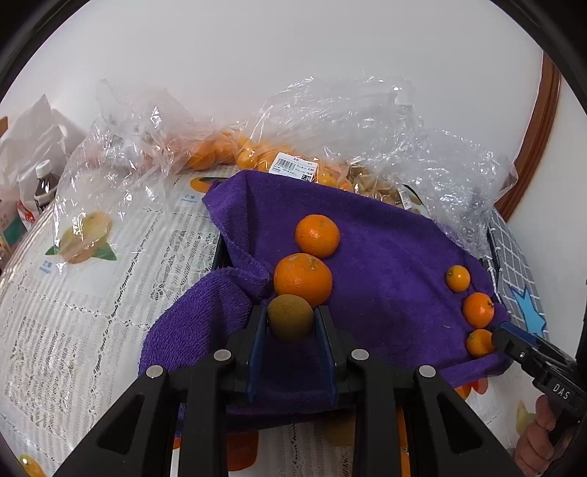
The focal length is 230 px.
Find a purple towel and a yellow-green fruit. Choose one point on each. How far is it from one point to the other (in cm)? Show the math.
Purple towel: at (392, 298), depth ≈ 19.1 cm
Yellow-green fruit: at (290, 315), depth ≈ 11.1 cm
Difference across the image ≈ 9.5 cm
Depth difference = 19.1 − 11.1 = 8.0 cm
Distance = √(difference across the image² + depth difference²) = √(9.5² + 8.0²) = 12.4 cm
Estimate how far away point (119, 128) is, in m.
0.167
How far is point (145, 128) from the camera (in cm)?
18.2
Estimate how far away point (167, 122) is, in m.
0.200
